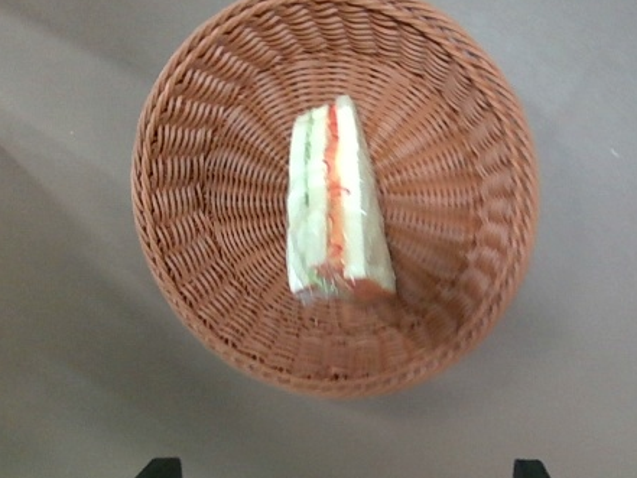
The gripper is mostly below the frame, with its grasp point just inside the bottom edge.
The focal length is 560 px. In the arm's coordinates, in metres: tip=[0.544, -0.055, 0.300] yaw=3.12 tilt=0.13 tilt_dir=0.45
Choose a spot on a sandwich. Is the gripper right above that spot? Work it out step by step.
Sandwich: pixel (337, 243)
Going straight down, the gripper lands at: (419, 272)
Error right in the picture: about -0.043 m
Error up in the picture: about 0.038 m
Picture right, in the arm's axes = (cos(yaw), sin(yaw)) = (cos(3.12), sin(3.12)) = (-1.000, 0.022)
Picture up, in the arm's axes = (-sin(yaw), cos(yaw)) = (-0.022, -1.000)
Move = error right * picture right + error up * picture up = -0.043 * (-1.000, 0.022) + 0.038 * (-0.022, -1.000) = (0.042, -0.039) m
Target = tip + move = (0.544, -0.055) + (0.042, -0.039) = (0.586, -0.094) m
Distance to move = sqrt(0.042^2 + (-0.039)^2) = 0.057 m
Lined up (within 0.02 m)? 0.057 >= 0.02, so no
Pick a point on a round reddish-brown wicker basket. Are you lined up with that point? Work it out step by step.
Round reddish-brown wicker basket: pixel (298, 45)
Going straight down, the gripper lands at: (419, 272)
Error right in the picture: about -0.088 m
Error up in the picture: about 0.168 m
Picture right, in the arm's axes = (cos(yaw), sin(yaw)) = (cos(3.12), sin(3.12)) = (-1.000, 0.022)
Picture up, in the arm's axes = (-sin(yaw), cos(yaw)) = (-0.022, -1.000)
Move = error right * picture right + error up * picture up = -0.088 * (-1.000, 0.022) + 0.168 * (-0.022, -1.000) = (0.084, -0.170) m
Target = tip + move = (0.544, -0.055) + (0.084, -0.170) = (0.628, -0.225) m
Distance to move = sqrt(0.084^2 + (-0.170)^2) = 0.190 m
Lined up (within 0.02 m)? 0.190 >= 0.02, so no
